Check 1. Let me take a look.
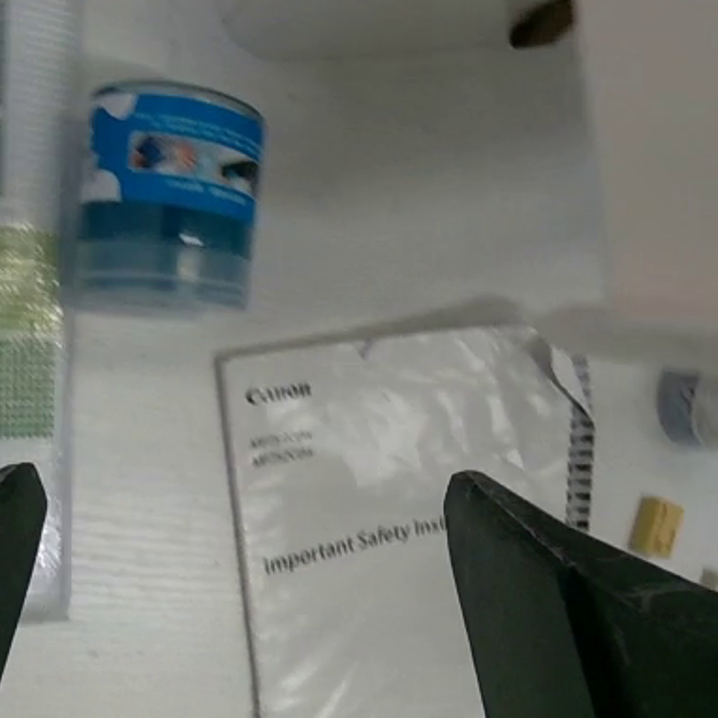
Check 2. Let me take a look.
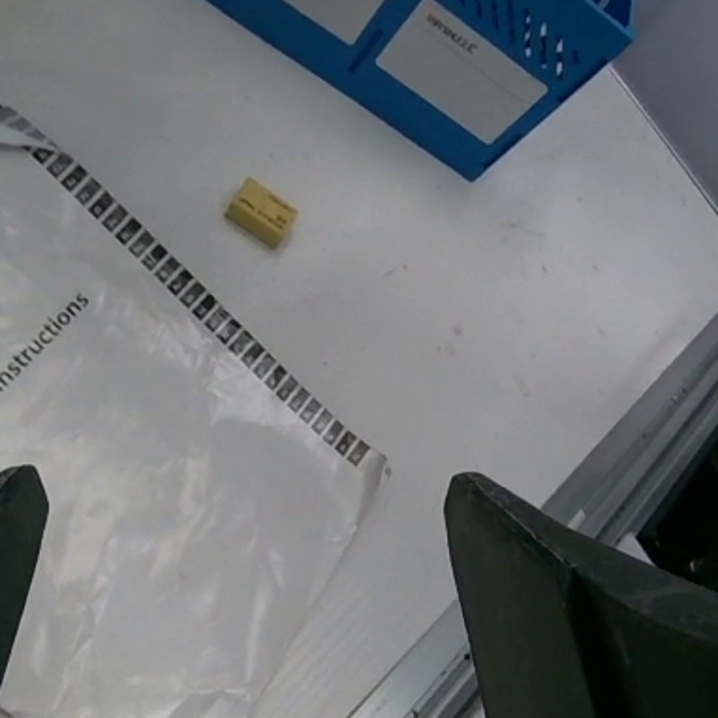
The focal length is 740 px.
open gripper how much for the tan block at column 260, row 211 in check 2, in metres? 0.035
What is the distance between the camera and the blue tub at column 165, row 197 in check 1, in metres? 0.242
